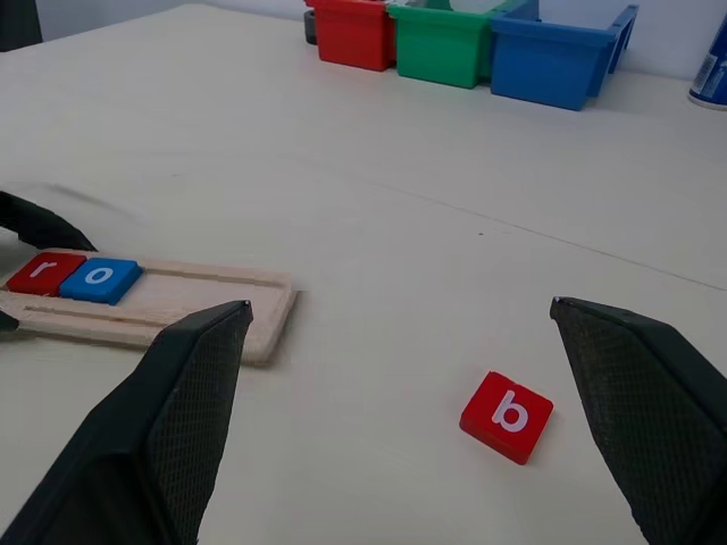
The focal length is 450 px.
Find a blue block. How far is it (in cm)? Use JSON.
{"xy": [102, 281], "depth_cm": 24.9}
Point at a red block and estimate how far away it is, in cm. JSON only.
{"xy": [506, 414], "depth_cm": 19.1}
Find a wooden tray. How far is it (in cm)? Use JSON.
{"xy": [173, 288], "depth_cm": 25.9}
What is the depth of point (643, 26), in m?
0.532
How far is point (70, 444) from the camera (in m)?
0.058
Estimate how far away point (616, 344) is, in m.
0.080
